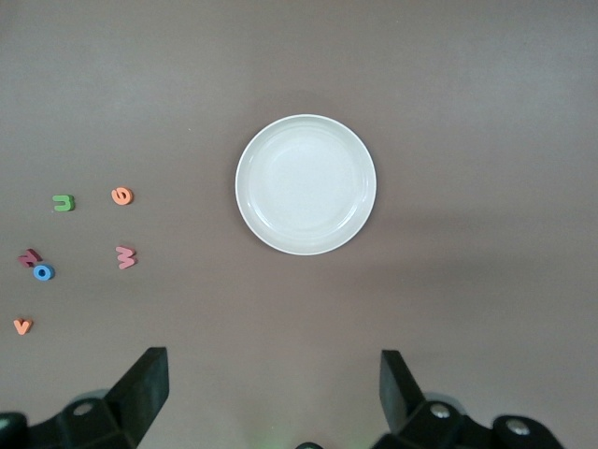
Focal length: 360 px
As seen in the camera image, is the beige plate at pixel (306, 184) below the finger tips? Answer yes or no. no
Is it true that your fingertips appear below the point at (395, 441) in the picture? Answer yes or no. no
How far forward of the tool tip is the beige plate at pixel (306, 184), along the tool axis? 376 mm
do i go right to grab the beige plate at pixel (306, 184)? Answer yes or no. yes
